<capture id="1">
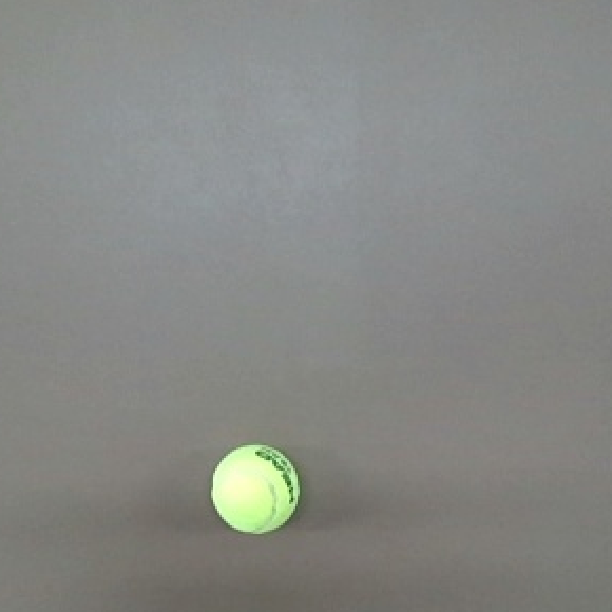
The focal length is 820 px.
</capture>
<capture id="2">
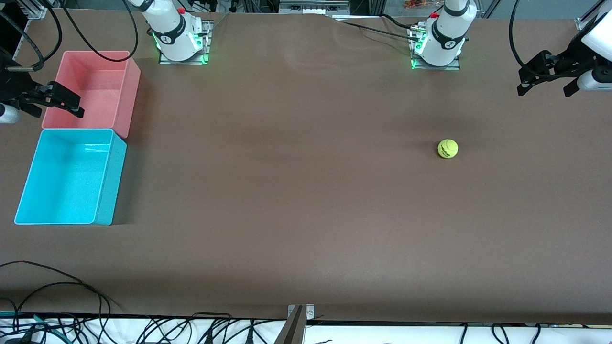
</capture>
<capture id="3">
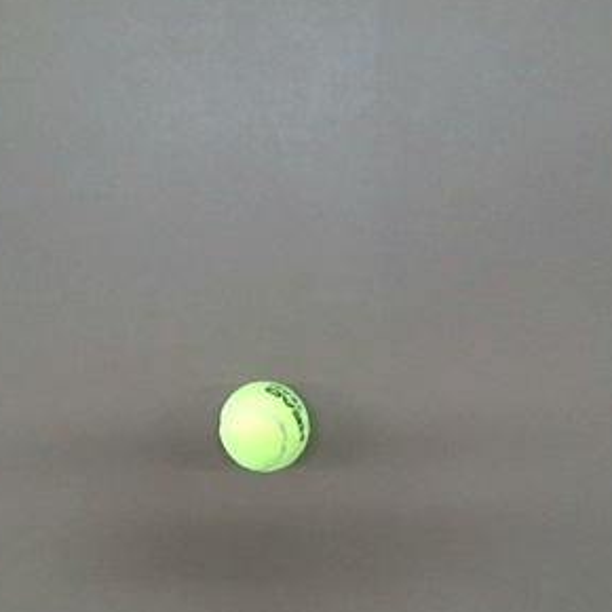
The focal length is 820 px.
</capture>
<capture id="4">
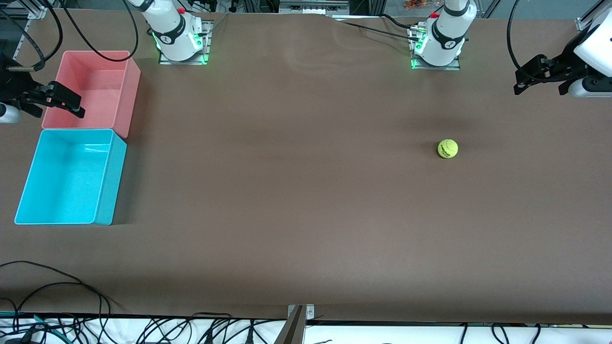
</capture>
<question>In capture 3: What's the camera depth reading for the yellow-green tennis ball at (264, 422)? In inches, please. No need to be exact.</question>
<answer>23 inches</answer>
